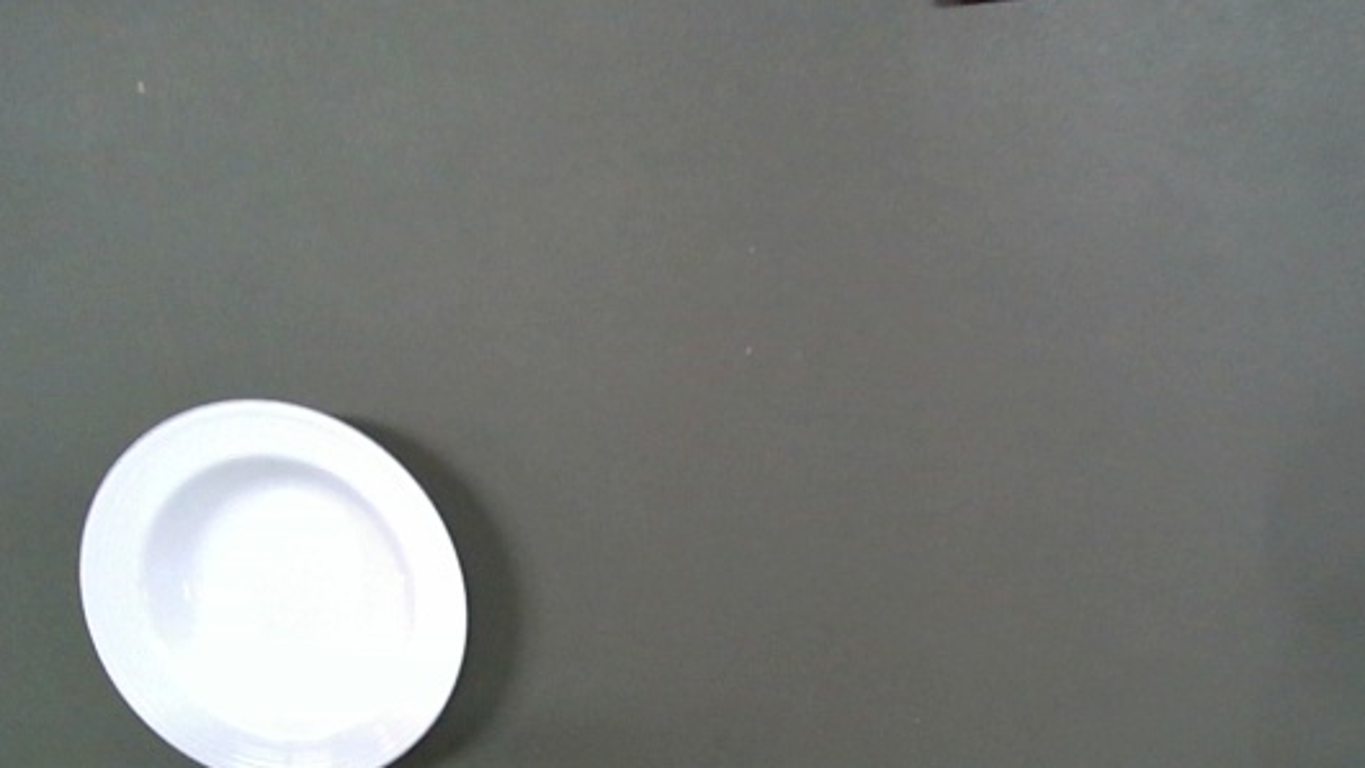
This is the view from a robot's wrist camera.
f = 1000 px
How wide should I open the fingers to get around the white plate at (274, 586)?
220 mm

What distance is the white plate at (274, 586) from the camera at?
568 mm

